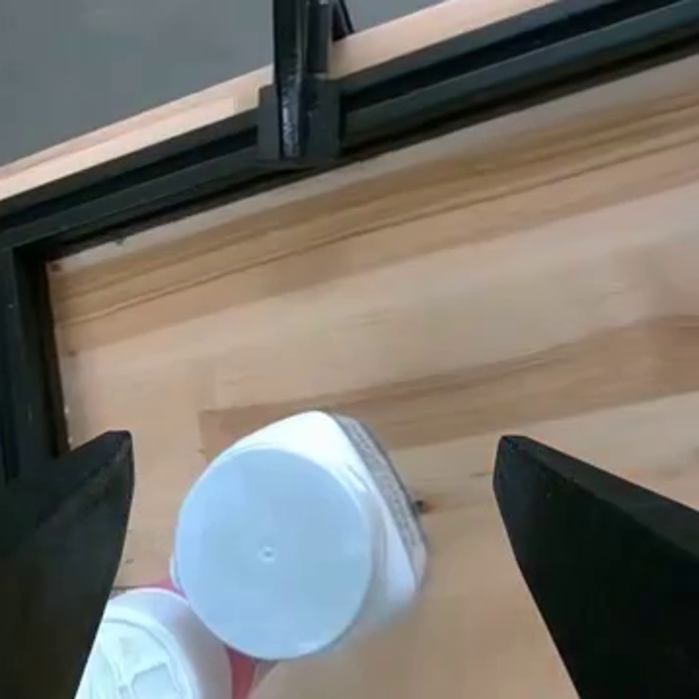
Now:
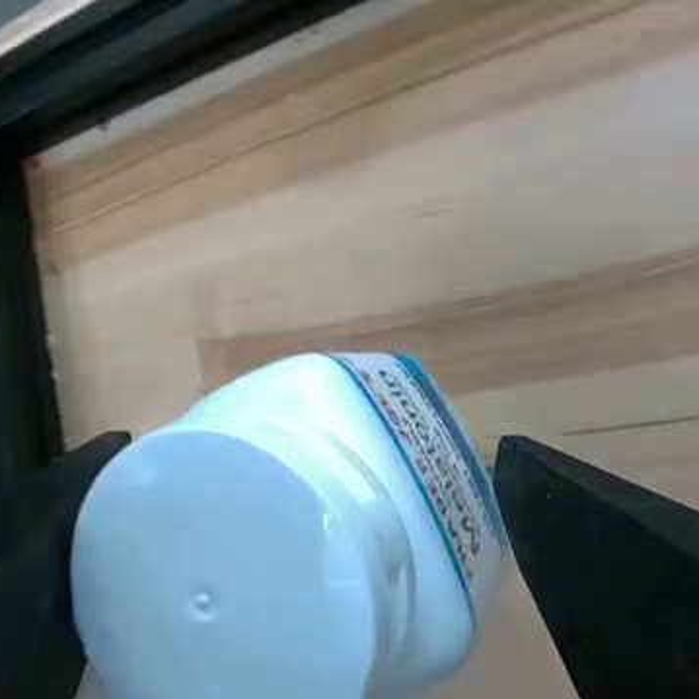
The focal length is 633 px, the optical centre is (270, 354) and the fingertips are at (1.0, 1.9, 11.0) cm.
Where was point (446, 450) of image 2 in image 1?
[392, 480]
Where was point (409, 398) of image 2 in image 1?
[370, 446]
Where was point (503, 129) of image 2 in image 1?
[423, 266]
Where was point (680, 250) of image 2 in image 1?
[534, 352]
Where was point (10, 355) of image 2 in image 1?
[41, 418]
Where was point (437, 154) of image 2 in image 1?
[379, 280]
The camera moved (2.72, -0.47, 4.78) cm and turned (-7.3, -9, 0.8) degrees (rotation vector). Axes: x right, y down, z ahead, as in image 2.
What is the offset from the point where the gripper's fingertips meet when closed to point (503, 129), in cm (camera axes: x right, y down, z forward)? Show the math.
Match in image 1: (423, 266)
Lens distortion: small
Corrected for the turn = (423, 266) rotated by (7.3, 9, -0.8) degrees = (537, 172)
Shift in y = 172 − 129 = 43 px
Pixels from centre = 172 − 354 = -182 px
Depth = (focal length × move down − pixels from centre × move ahead) ÷ shift = (633 × (-0.47) − (-182) × 4.78) ÷ 43 = (-297.51 − (-869.96)) ÷ 43 = 572.45 ÷ 43 = 13.3 cm
Right of the camera = (x − centre x) × depth ÷ focal length = (503 − 270) × 13.3 ÷ 633 = 4.9 cm
Down from the camera = (y − centre y) × depth ÷ focal length = (129 − 354) × 13.3 ÷ 633 = -4.7 cm
From the fingertips = (right, down, depth) − fingertips = (4.9, -4.7, 13.3) − (1.0, 1.9, 11.0) = (3.9, -6.6, 2.3) cm
Between the fingers? no
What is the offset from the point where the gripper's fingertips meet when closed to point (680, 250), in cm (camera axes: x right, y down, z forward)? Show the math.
Match in image 1: (534, 352)
Lens distortion: small, but there's too little parallax to triangulate reliably
Depth by eye ≈ 11.6 cm
Right of the camera = (x − centre x) × depth ÷ focal length = (680 − 270) × 11.6 ÷ 633 = 7.5 cm
Down from the camera = (y − centre y) × depth ÷ focal length = (250 − 354) × 11.6 ÷ 633 = -1.9 cm
From the fingertips = (right, down, depth) − fingertips = (7.5, -1.9, 11.6) − (1.0, 1.9, 11.0) = (6.5, -3.8, 0.6) cm
Between the fingers? no
